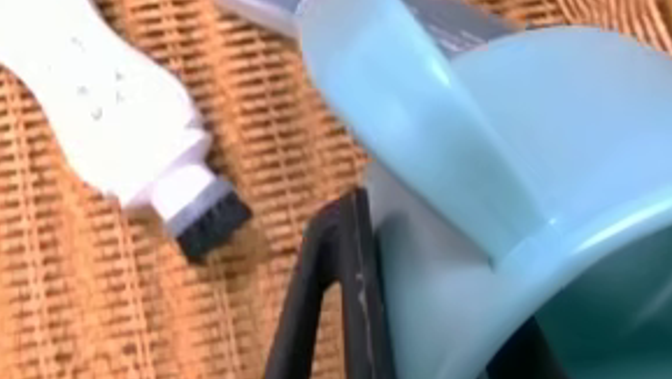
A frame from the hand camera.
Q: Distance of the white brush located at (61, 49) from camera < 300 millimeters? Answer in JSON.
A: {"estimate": true}
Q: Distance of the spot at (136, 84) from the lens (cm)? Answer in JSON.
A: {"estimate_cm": 23}
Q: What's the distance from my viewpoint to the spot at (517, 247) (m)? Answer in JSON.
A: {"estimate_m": 0.08}
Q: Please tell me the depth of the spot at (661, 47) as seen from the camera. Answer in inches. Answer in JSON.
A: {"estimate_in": 10}
